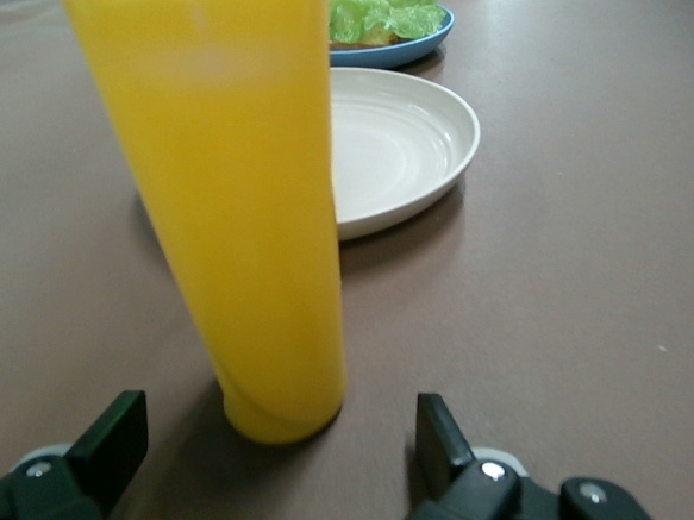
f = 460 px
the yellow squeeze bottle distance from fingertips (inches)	5.1
